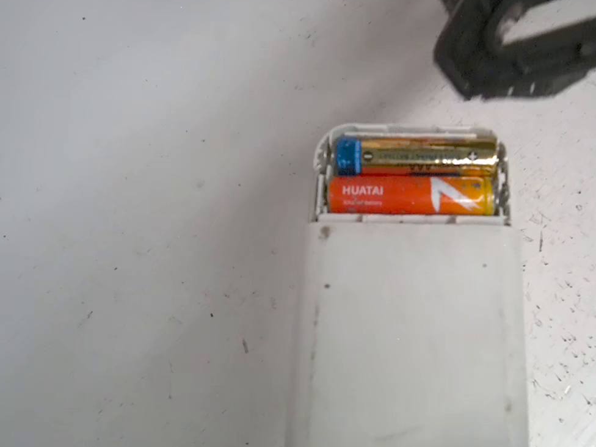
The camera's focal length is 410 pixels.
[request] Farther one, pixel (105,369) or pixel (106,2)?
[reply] The more distant is pixel (106,2).
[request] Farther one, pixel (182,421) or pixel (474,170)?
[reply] The more distant is pixel (182,421).
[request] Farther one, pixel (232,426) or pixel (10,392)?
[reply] The more distant is pixel (10,392).
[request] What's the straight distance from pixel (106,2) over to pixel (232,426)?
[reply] Just about 311 millimeters.
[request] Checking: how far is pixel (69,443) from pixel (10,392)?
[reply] Around 52 millimeters.
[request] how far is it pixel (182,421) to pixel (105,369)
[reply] About 60 millimeters apart.
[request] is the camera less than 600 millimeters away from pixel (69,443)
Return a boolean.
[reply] true
